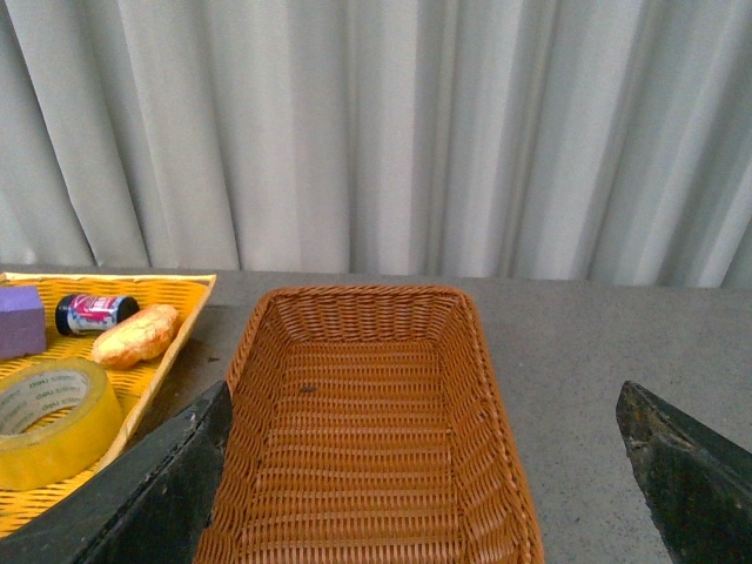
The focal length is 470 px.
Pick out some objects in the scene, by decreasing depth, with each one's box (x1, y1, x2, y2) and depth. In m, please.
purple block: [0, 286, 46, 360], 0.512 m
orange bread roll: [92, 304, 179, 370], 0.489 m
yellow basket: [0, 273, 216, 538], 0.479 m
brown basket: [195, 287, 544, 564], 0.436 m
yellow tape roll: [0, 358, 123, 490], 0.371 m

